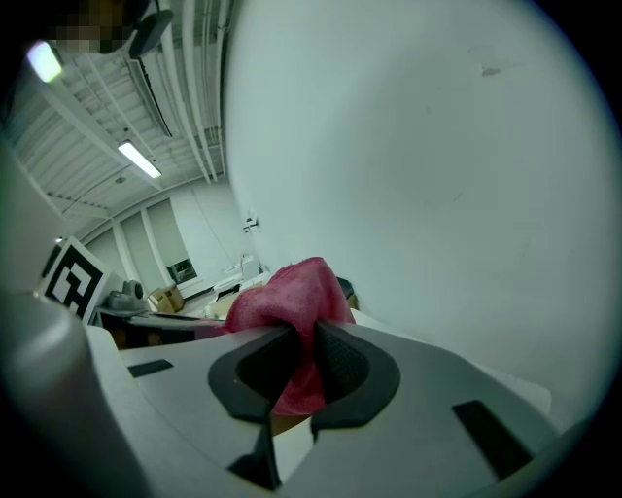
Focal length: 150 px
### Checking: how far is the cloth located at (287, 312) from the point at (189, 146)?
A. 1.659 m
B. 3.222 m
B

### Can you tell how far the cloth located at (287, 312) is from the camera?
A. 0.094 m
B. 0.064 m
A

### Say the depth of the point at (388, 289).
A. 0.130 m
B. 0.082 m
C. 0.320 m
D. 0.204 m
C

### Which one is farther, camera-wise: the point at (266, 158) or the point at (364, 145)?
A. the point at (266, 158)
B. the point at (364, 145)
A

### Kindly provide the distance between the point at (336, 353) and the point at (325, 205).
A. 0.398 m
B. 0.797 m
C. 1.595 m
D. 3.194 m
A

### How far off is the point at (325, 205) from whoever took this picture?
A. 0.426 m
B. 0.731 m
A

